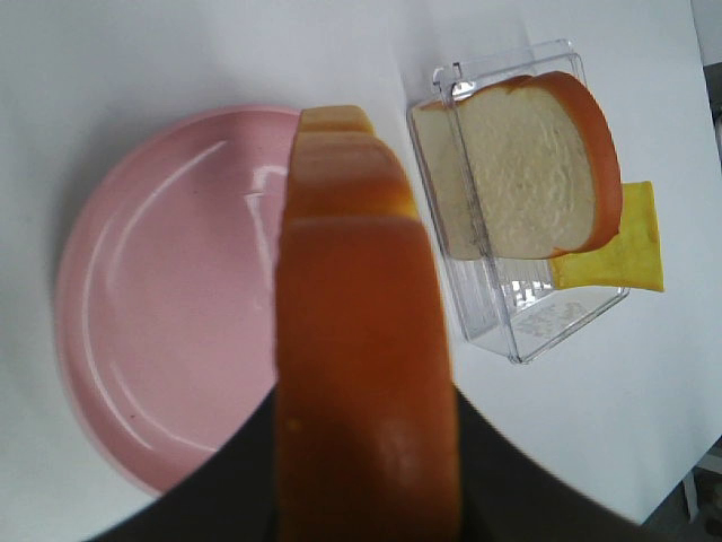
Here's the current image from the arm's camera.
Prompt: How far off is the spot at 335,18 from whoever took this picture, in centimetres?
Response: The camera is 34.8 cm from the spot at 335,18.

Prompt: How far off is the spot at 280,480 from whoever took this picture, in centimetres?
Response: The camera is 6.2 cm from the spot at 280,480.

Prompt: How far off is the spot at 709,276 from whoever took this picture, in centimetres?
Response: The camera is 59.3 cm from the spot at 709,276.

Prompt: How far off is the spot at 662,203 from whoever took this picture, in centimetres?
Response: The camera is 54.7 cm from the spot at 662,203.

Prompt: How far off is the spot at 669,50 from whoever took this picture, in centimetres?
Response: The camera is 55.8 cm from the spot at 669,50.

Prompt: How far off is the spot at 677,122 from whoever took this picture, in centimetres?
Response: The camera is 56.4 cm from the spot at 677,122.

